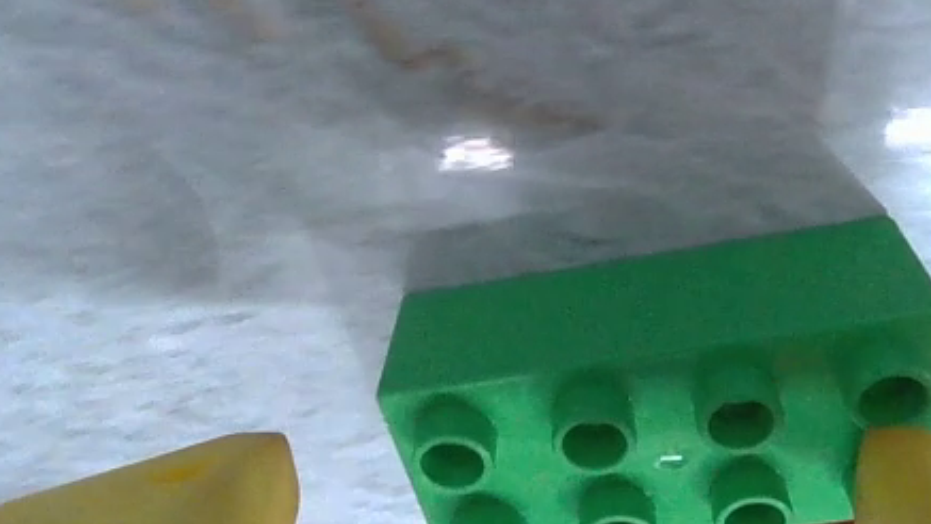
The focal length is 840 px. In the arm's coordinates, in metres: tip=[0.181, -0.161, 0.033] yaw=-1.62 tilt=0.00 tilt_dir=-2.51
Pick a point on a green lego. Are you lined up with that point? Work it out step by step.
Green lego: pixel (603, 412)
Where the gripper would land: (571, 471)
Error right in the picture ≈ 0.004 m
Error up in the picture ≈ 0.009 m
Picture right, in the arm's axes = (cos(yaw), sin(yaw)) = (cos(-1.62), sin(-1.62)) = (-0.049, -0.999)
Picture up, in the arm's axes = (-sin(yaw), cos(yaw)) = (0.999, -0.049)
Move = error right * picture right + error up * picture up = 0.004 * (-0.049, -0.999) + 0.009 * (0.999, -0.049) = (0.009, -0.004) m
Goal = tip + move = (0.181, -0.161) + (0.009, -0.004) = (0.190, -0.165) m
Length of the move = sqrt(0.009^2 + (-0.004)^2) = 0.010 m
Lined up (within 0.02 m)? 0.010 < 0.02, so yes
